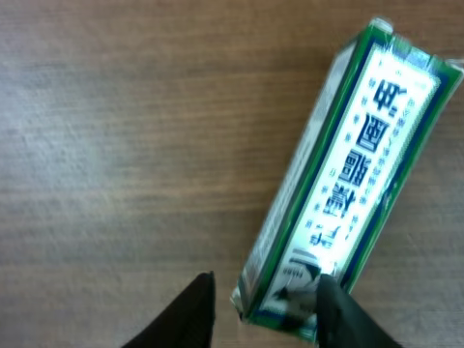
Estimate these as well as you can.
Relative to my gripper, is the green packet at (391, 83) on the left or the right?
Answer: Right, that's it.
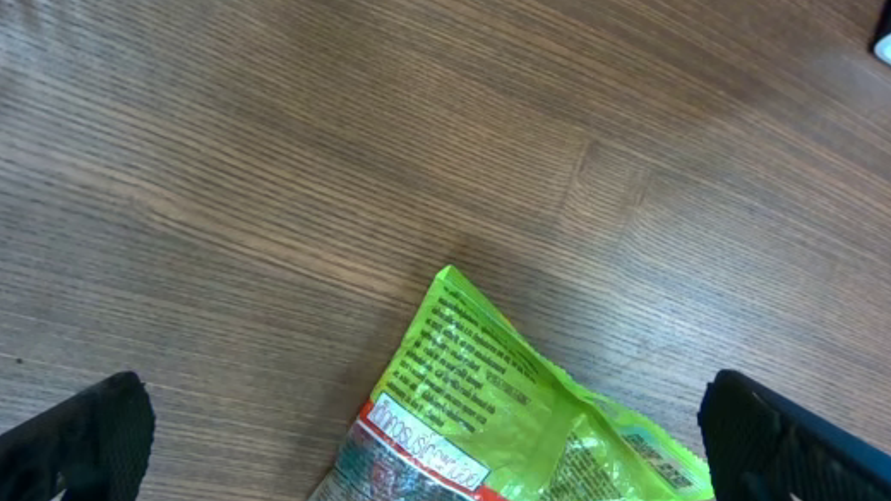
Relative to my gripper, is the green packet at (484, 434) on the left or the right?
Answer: Right, that's it.
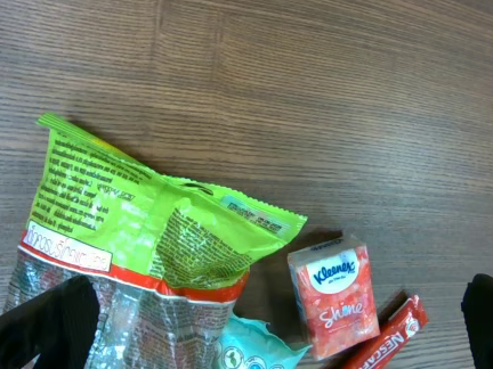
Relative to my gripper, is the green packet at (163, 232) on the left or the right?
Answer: Left, that's it.
